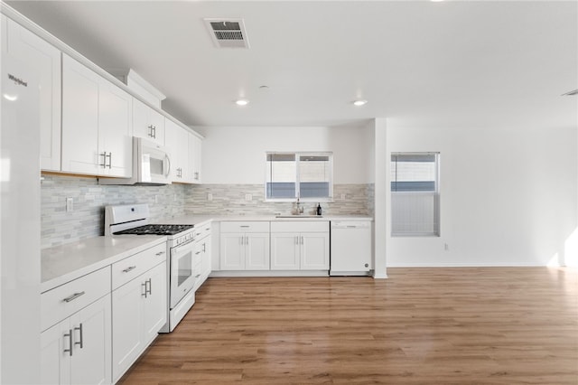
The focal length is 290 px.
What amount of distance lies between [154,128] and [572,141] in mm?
6917

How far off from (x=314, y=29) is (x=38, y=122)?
1674 mm

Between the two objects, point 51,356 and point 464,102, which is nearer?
point 51,356

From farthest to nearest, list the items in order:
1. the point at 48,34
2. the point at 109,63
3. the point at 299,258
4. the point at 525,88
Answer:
the point at 299,258 > the point at 525,88 > the point at 109,63 > the point at 48,34

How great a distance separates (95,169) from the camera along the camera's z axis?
2.13 metres

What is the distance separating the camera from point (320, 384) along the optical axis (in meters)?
2.03

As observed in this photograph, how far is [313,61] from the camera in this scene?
2.50 m

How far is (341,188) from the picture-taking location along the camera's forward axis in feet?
17.0

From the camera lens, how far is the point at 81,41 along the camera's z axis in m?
2.16

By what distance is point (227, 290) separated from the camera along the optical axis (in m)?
3.98

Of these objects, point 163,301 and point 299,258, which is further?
point 299,258

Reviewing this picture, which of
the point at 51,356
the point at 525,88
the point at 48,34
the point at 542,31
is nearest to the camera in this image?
the point at 51,356

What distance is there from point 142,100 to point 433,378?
11.1 ft

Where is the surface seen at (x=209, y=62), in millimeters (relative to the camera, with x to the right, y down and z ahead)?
(-681, -1117, 2531)

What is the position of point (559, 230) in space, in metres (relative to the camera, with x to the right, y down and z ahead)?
(4.90, 0.70, 5.32)

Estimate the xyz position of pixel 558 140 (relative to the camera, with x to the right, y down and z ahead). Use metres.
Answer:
(4.90, -0.94, 5.34)

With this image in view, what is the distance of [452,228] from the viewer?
206 inches

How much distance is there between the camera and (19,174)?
103 cm

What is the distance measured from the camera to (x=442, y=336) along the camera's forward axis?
271 cm

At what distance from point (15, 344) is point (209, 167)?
4257 mm

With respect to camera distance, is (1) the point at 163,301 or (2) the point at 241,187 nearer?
(1) the point at 163,301

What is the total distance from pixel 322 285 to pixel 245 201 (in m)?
1.95

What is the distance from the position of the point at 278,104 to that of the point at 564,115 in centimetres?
428
